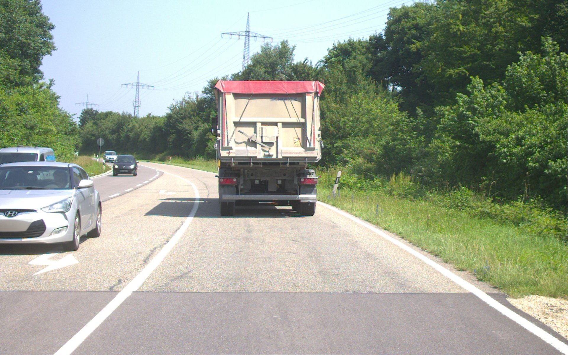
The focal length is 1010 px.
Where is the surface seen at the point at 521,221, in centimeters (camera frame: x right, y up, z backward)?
(517, -103, -2192)

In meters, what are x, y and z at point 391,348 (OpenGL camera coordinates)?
(0.88, -1.39, -8.15)

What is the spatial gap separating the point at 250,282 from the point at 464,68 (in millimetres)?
35526

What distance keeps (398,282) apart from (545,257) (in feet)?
10.6

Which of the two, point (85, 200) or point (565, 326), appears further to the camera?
point (85, 200)

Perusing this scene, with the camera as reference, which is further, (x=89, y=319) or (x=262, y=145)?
(x=262, y=145)

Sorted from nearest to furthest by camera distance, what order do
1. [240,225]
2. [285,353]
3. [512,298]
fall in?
[285,353]
[512,298]
[240,225]

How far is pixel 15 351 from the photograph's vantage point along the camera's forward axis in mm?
7959

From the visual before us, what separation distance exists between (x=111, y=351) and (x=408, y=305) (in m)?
3.70

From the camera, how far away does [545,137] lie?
26.1 meters

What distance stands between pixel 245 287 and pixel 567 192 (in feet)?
49.6

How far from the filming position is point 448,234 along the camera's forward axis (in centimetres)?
1867

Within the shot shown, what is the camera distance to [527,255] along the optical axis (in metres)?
15.3

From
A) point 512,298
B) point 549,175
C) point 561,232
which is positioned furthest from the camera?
point 549,175

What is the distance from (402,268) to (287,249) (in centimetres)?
301

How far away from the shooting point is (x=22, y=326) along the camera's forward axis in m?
9.19

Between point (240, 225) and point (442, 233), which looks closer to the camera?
point (442, 233)

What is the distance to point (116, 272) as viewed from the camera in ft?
42.9

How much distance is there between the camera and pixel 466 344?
8.43 m

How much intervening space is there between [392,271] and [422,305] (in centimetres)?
307

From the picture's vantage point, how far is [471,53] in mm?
52468

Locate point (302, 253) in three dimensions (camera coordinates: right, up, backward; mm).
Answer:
(315, -1235, -15789)

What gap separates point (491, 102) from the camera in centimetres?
3240
